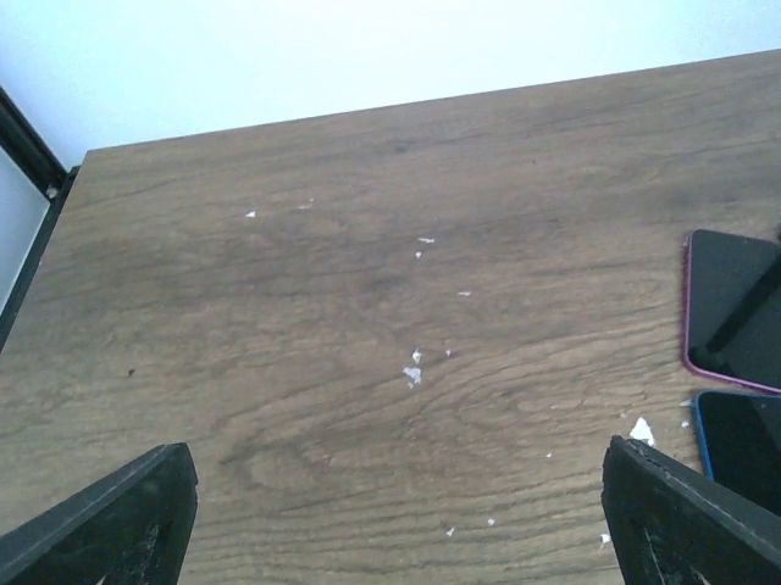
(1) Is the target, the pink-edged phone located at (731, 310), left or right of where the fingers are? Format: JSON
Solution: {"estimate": "right"}
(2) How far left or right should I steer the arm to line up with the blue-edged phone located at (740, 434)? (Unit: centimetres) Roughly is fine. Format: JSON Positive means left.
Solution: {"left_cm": -23}
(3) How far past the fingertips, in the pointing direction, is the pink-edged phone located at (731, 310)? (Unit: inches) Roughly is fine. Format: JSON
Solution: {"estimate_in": 10}
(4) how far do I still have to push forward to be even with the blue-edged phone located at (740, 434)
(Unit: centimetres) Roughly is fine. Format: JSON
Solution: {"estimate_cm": 17}
